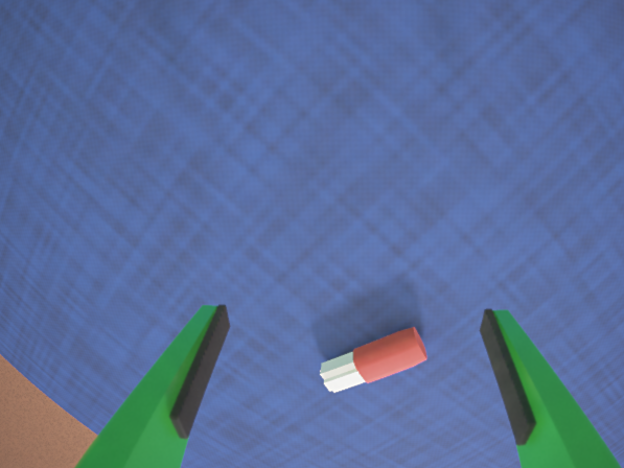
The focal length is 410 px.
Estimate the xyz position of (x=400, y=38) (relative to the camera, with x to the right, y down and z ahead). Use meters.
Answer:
(0.026, -0.059, 0.111)

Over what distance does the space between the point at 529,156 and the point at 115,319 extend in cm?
18.0

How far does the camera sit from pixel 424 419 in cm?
17.2

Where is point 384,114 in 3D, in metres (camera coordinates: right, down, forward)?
(0.022, -0.037, 0.121)

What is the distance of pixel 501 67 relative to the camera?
0.110 metres

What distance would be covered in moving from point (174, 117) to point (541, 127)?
0.123 metres

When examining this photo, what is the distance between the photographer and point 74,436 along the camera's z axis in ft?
5.032

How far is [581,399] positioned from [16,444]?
107.16 inches

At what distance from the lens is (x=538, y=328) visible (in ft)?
0.480

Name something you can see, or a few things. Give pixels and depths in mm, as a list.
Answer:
- plug (374, 360): 146 mm

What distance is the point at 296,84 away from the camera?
0.393ft

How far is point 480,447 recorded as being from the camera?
0.179 meters

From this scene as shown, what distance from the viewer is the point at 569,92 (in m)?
0.109

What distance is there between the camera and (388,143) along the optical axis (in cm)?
12.4

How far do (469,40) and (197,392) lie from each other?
4.93 inches
